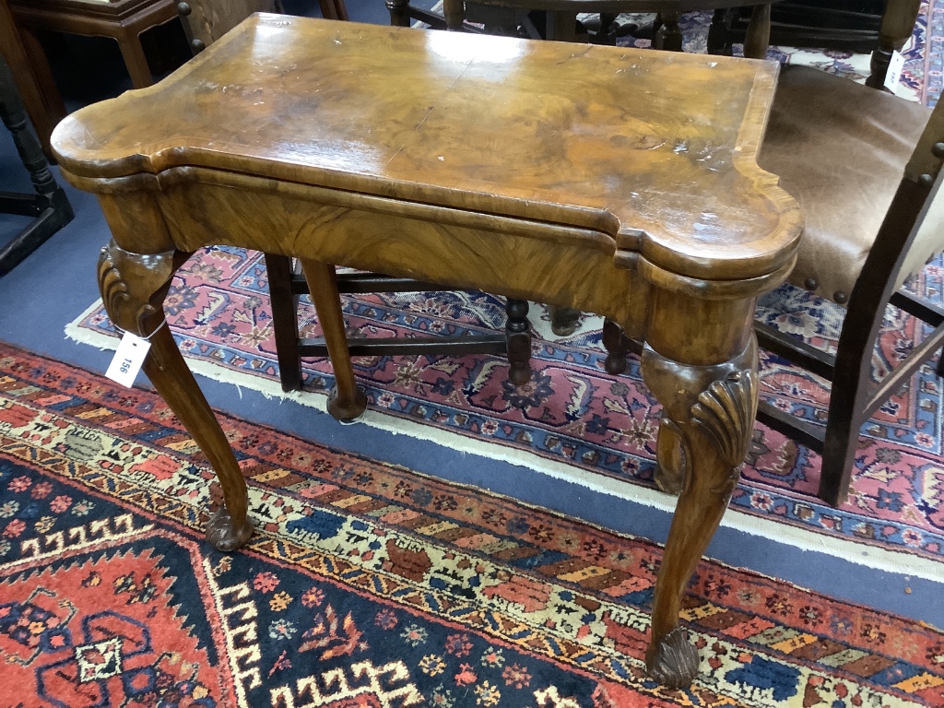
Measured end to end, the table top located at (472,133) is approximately 0.83 m.
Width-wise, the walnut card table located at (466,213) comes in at 0.82 m.
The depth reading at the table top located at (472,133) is 1.26 m.
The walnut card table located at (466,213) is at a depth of 1.16 m.
